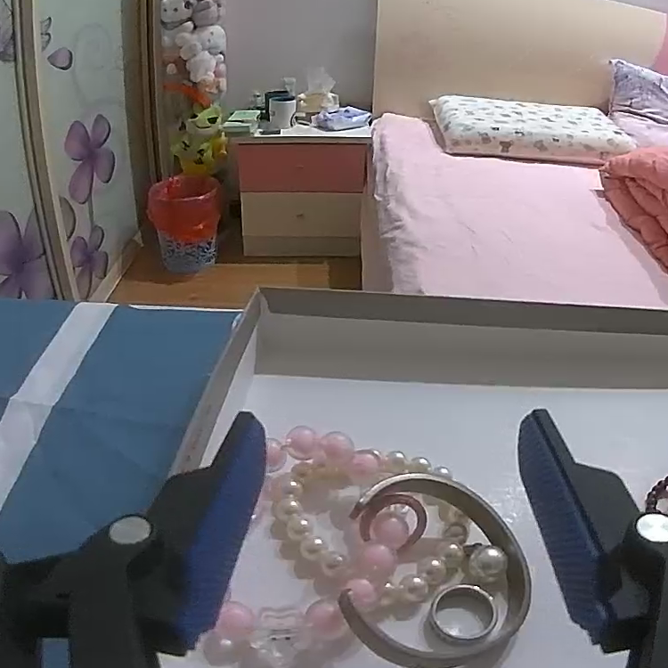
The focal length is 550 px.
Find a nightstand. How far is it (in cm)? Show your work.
Position in the image: (304, 176)
Opposite edges: (300, 125), (300, 256)
Size in pixels = 256 - 125 = 131 px
Real size ≈ 46.6 cm
Distance from the camera = focal length · real size / size in pixels = 550 · 46.6 / 131 = 195.6 cm
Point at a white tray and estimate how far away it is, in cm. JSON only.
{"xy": [650, 394], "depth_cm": 26.0}
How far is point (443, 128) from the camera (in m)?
1.712
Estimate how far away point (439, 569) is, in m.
0.164
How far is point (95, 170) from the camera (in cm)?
153.9
